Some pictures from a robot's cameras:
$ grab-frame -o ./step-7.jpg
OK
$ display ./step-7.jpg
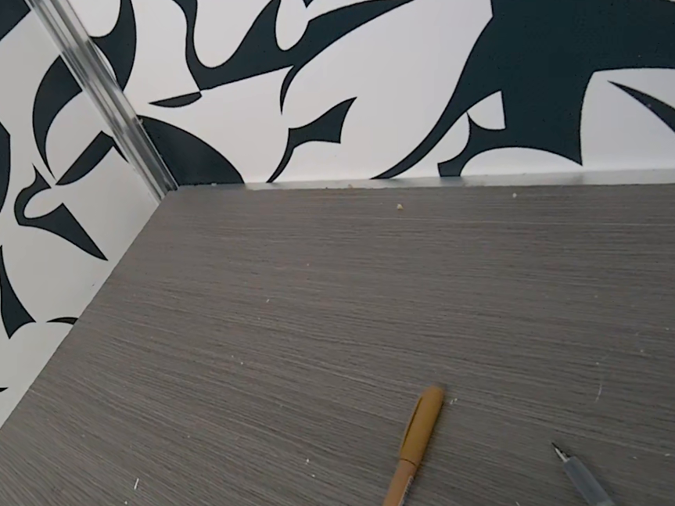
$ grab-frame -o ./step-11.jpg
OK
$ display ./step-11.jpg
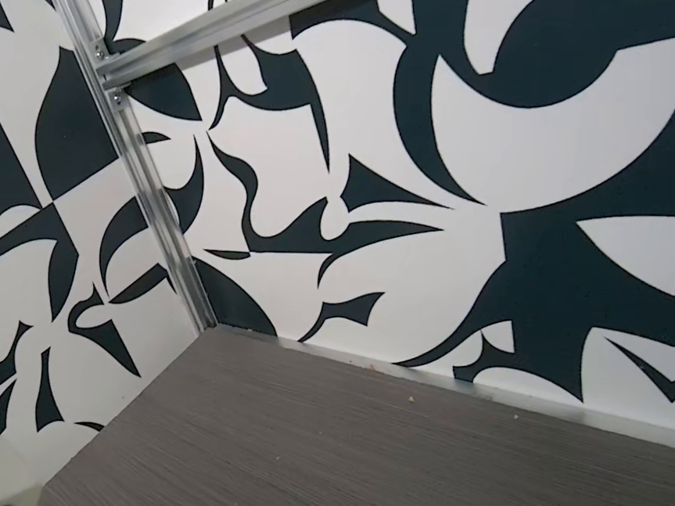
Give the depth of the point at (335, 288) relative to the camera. 69.9 cm
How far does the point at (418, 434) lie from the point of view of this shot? 57.2 cm
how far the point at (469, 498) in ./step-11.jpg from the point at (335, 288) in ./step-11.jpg 27.8 cm
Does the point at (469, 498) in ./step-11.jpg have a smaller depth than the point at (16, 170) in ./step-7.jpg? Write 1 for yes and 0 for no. 1
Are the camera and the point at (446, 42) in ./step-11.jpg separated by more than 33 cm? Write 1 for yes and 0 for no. 1
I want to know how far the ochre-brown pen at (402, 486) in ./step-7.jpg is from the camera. 37.4 cm
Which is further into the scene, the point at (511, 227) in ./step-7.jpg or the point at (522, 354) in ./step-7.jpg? The point at (511, 227) in ./step-7.jpg
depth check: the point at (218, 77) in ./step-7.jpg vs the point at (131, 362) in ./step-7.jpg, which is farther The point at (218, 77) in ./step-7.jpg
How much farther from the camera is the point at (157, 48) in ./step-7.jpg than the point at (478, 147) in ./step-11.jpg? 11.8 cm
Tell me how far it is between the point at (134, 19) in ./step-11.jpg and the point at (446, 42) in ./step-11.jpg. 38.6 cm
